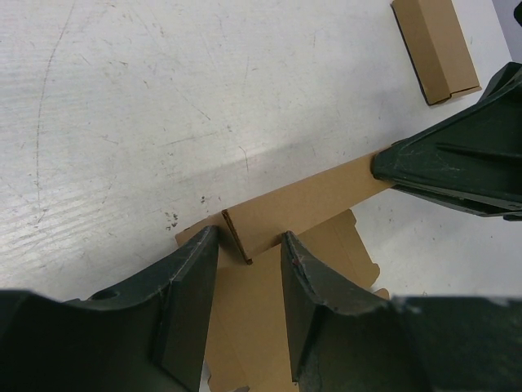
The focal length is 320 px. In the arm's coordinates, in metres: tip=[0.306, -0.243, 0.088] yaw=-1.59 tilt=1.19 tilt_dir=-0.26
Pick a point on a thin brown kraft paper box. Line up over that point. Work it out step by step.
Thin brown kraft paper box: pixel (247, 346)
Spot straight below the gripper: (248, 236)
Offset right in the picture ≈ 0.040 m
Offset up in the picture ≈ -0.064 m
Picture right, in the arm's axes = (cos(yaw), sin(yaw)) = (cos(-1.59), sin(-1.59)) = (-0.019, -1.000)
Picture up, in the arm's axes = (-sin(yaw), cos(yaw)) = (1.000, -0.019)
Move = offset right × picture right + offset up × picture up = 0.040 × (-0.019, -1.000) + (-0.064) × (1.000, -0.019) = (-0.065, -0.039) m
New position = tip + move = (0.306, -0.243) + (-0.065, -0.039) = (0.241, -0.282) m
Distance to move = √((-0.065)² + (-0.039)²) = 0.076 m
Lined up already (within 0.02 m)? 0.076 ≥ 0.02, so no
